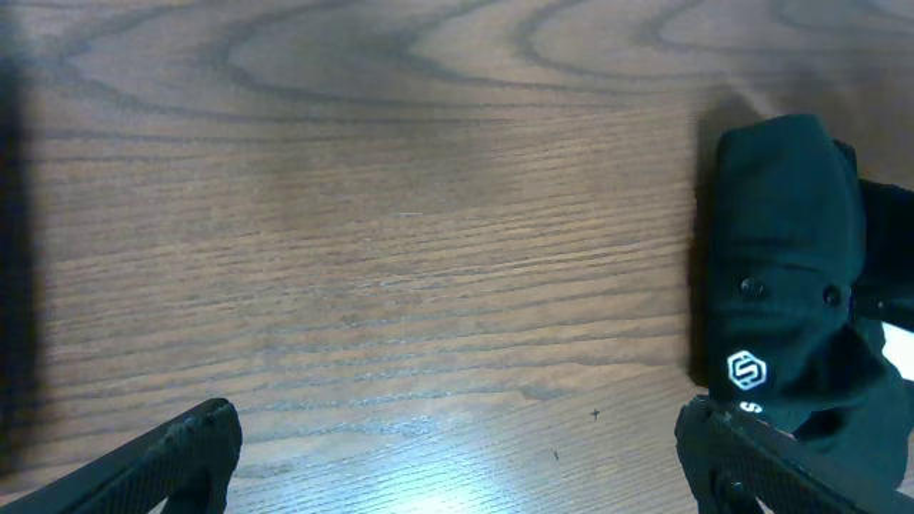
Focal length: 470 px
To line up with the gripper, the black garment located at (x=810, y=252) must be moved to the left in this image.
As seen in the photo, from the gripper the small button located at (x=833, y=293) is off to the right.
